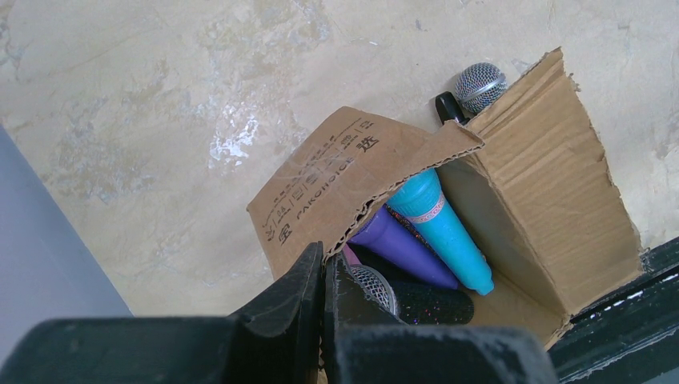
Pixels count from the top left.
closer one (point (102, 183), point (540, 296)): point (540, 296)
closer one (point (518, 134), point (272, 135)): point (518, 134)
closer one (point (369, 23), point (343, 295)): point (343, 295)
